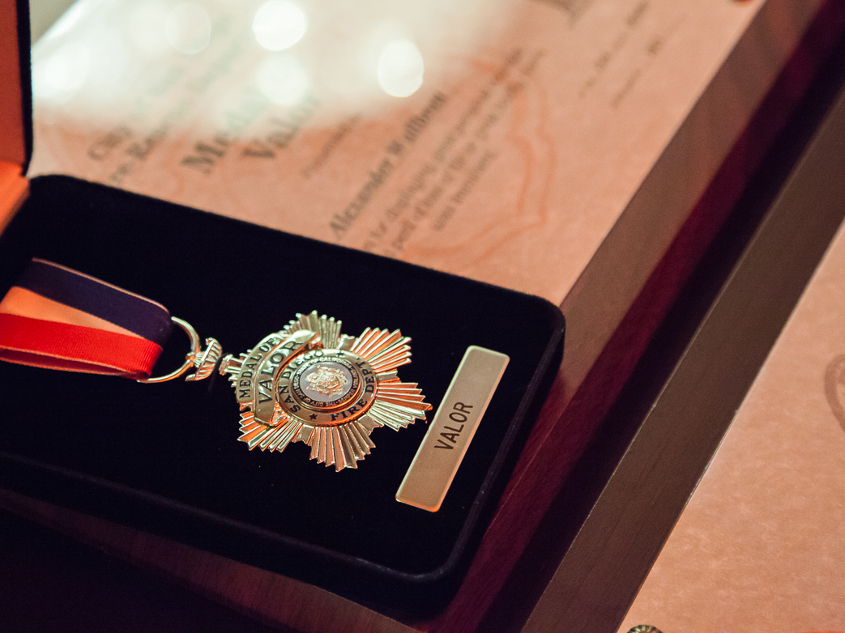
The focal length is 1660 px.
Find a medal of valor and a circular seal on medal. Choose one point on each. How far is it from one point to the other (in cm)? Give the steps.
Medal of valor: at (263, 380), depth: about 43.1 cm
Circular seal on medal: at (326, 387), depth: about 42.9 cm
Gap in the image plane: about 1.6 cm
Depth gap = 43.1 - 42.9 = 0.2 cm
Total distance = sqrt(gap in the image plane^2 + depth gap^2) = sqrt(1.6^2 + 0.2^2) = 1.6 cm
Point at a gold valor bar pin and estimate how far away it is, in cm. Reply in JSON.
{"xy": [453, 429], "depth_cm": 42.0}
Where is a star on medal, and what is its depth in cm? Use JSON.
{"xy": [322, 388], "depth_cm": 42.9}
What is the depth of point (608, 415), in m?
0.460
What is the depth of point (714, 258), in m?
0.504
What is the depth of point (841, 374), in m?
0.462
